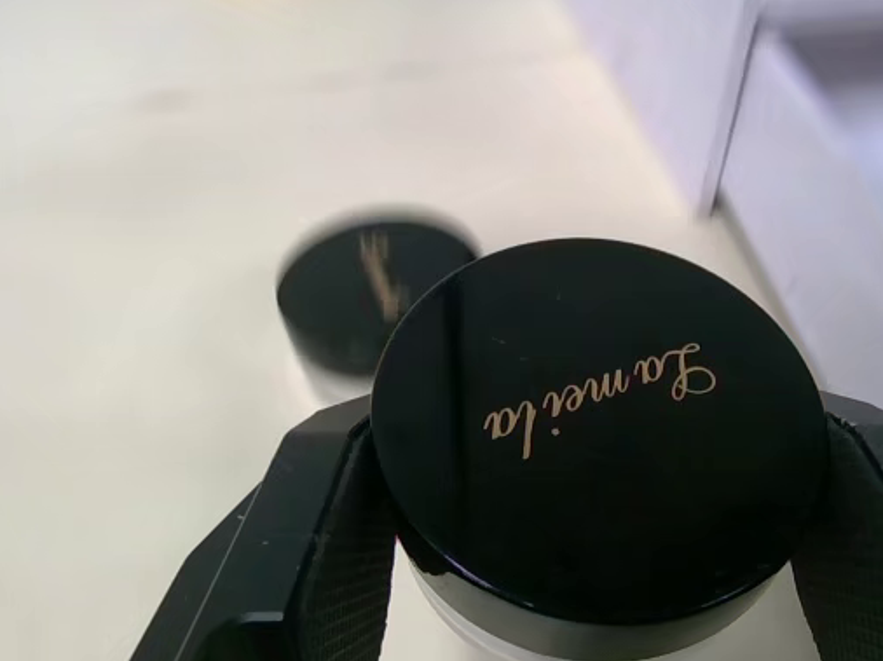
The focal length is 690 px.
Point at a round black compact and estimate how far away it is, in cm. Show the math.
Pixel: (599, 426)
Edge pixels: (395, 506), (815, 386)
Apparent size = √((815 − 395)² + (506 − 386)²) = 437 px
True size ≈ 5.0 cm
Depth = focal length × true size ÷ apparent size = 690 × 5.0 ÷ 437 = 7.9 cm
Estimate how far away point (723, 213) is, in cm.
22.9
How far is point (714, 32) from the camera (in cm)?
19.3
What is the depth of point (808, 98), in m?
0.172
